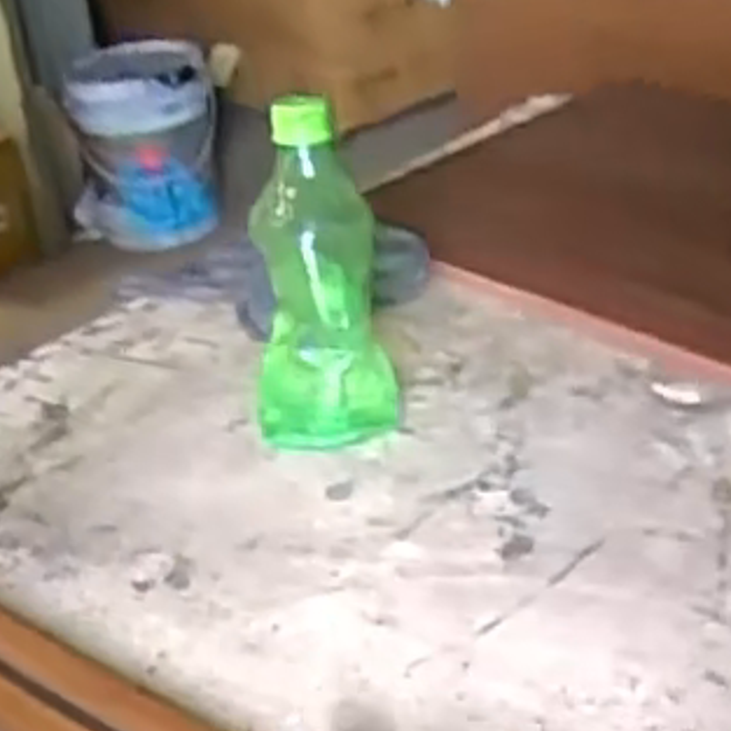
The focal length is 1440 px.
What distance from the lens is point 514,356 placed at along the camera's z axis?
0.91 m

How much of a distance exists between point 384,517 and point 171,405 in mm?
191

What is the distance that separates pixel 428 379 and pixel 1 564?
11.30 inches

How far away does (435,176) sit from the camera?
1.20 m

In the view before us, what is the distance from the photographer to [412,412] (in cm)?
85.9

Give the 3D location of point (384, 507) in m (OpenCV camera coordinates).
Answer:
(0.010, 0.077, 0.774)

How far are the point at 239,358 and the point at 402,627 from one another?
0.30m

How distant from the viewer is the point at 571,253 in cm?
97.7

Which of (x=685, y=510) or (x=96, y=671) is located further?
(x=685, y=510)

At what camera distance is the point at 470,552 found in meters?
0.73

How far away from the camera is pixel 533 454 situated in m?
0.81

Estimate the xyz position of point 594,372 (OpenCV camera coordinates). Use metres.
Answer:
(0.141, 0.005, 0.883)

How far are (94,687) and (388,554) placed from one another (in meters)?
0.17

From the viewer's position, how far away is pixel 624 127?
3.571ft

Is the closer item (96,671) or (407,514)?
(96,671)

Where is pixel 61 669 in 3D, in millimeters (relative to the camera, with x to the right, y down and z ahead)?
(-141, 142, 666)

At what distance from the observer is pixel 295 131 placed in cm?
78.3

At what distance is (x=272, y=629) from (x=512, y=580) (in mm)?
121

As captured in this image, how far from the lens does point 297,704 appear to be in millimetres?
650

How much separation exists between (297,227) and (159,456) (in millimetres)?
171
